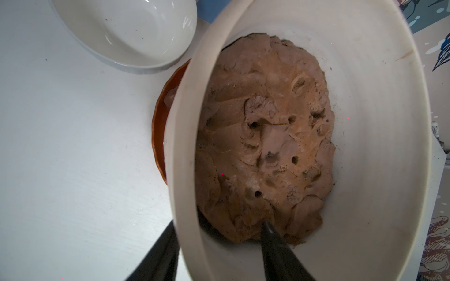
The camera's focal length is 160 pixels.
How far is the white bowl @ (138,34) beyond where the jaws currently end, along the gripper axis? The along-axis distance from the fingertips to the white bowl @ (138,34) works out to 6.3 in.
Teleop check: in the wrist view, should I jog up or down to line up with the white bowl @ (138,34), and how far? Relative to where the jaws point in the wrist view, the white bowl @ (138,34) is 4.2 in up.
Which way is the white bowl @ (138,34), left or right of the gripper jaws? Relative to the gripper, the white bowl @ (138,34) is on the left.
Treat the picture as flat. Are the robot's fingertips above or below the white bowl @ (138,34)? In the picture, the robot's fingertips are below the white bowl @ (138,34).
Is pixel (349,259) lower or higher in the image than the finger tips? In the image, pixel (349,259) appears lower than the finger tips.
